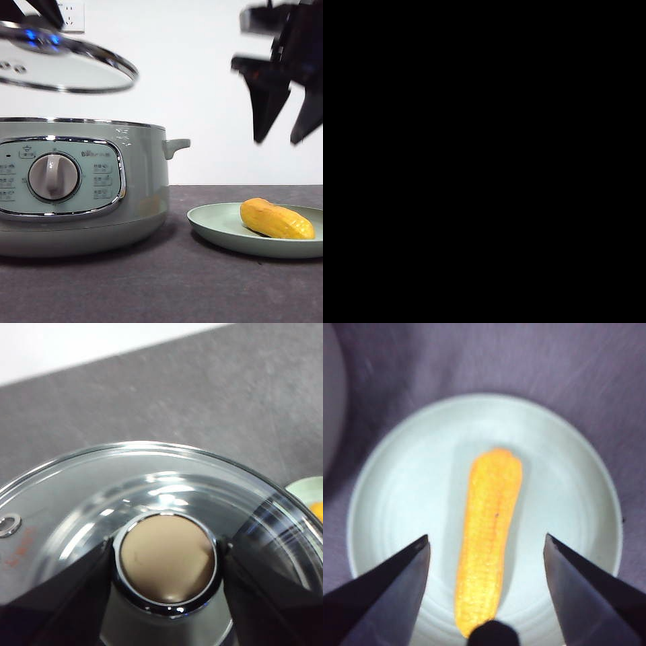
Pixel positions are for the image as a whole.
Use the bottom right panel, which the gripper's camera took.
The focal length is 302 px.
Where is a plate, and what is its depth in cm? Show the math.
Location: (564, 478)
Edges: (347, 519), (621, 519)
Apparent size = 621 − 347 = 274 px
Physical size ≈ 20.2 cm
Depth = focal length × physical size ÷ apparent size = 302 × 20.2 ÷ 274 = 22.3 cm
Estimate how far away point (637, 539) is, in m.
0.25
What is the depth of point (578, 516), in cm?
24.4
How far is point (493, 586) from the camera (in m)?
0.21
